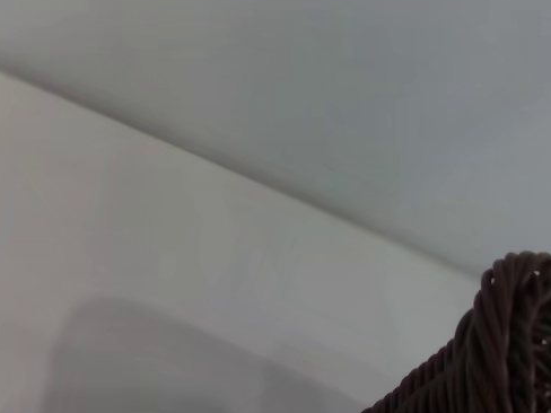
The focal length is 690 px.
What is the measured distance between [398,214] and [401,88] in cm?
15.4

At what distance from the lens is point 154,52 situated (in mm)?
419

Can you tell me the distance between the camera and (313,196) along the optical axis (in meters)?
0.56

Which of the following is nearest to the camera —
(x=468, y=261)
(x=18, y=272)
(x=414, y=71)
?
(x=18, y=272)

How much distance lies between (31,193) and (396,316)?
11.19 inches

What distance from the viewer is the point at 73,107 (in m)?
0.42

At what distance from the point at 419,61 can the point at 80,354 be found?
0.27 metres

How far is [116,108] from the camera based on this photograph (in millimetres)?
452

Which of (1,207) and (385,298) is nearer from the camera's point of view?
(1,207)

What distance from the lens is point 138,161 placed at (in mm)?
426

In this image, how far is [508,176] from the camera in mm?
555

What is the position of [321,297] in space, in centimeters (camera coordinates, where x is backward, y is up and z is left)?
(-47.4, -6.3, -3.2)

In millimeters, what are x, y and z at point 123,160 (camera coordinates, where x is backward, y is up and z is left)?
(-417, 28, 91)

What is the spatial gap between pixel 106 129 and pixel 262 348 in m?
0.16

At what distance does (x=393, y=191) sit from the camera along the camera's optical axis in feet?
1.84

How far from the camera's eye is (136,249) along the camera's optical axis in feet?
1.25

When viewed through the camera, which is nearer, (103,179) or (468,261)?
(103,179)

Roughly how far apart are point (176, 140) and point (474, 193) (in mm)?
254

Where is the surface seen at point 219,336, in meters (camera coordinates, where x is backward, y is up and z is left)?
(-0.386, -0.073, 0.031)

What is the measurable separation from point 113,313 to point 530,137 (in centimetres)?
33.6

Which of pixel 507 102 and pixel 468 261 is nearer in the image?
pixel 507 102

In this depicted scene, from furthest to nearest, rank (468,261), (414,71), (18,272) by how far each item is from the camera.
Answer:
1. (468,261)
2. (414,71)
3. (18,272)

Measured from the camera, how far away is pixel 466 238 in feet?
2.06
